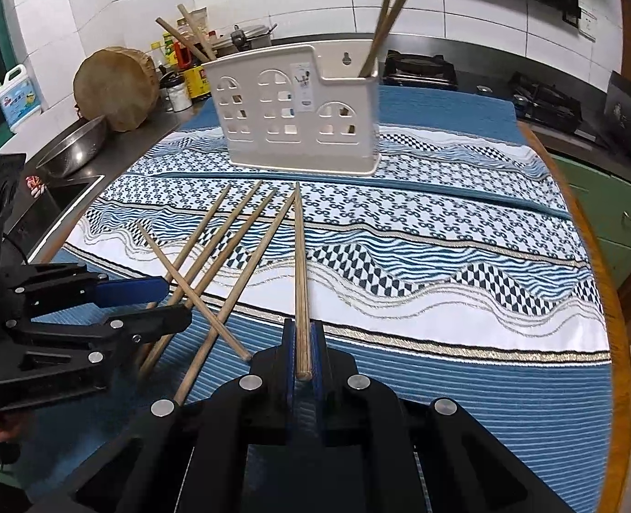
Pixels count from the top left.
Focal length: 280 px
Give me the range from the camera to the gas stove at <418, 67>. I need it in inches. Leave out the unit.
24.2
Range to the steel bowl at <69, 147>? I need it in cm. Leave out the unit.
50.4
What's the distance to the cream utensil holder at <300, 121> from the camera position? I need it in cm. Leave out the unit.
27.0
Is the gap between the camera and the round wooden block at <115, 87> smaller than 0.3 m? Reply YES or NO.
NO
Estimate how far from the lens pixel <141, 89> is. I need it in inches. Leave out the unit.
22.7
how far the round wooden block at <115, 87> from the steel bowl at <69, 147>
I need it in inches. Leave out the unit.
9.1
